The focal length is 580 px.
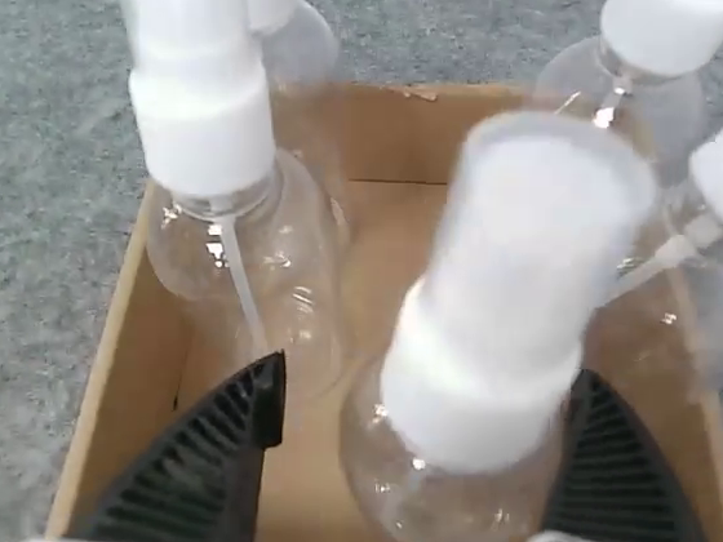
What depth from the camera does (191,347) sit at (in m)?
0.201

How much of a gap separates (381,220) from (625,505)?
0.157 metres

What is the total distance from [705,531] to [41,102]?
0.289 m

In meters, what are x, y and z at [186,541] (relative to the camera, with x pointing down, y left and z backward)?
(0.040, 0.026, -0.086)

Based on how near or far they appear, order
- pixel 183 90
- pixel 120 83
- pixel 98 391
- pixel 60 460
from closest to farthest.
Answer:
1. pixel 183 90
2. pixel 98 391
3. pixel 60 460
4. pixel 120 83

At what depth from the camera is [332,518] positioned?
0.579 ft

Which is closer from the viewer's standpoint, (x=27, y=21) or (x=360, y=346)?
(x=360, y=346)

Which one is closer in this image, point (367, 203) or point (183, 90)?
point (183, 90)

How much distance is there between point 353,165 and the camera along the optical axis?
0.225 metres

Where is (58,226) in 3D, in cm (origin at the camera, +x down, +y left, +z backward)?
(-1.7, 11.9, -22.8)

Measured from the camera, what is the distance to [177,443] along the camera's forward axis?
105 millimetres

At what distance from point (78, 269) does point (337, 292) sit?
10.0cm

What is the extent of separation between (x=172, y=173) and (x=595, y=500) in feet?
0.294

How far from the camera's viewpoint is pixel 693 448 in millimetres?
140

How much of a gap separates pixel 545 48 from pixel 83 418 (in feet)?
0.780

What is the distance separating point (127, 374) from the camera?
155 mm

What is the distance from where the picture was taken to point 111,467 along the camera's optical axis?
14.8cm

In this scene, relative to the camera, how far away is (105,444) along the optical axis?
0.474ft

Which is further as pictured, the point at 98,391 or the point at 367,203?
the point at 367,203

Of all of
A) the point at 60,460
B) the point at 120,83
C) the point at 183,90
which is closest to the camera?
the point at 183,90

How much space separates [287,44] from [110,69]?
163 millimetres

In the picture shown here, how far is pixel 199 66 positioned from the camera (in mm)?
96

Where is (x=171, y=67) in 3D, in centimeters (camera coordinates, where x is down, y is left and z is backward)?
(-3.4, 3.1, -9.6)
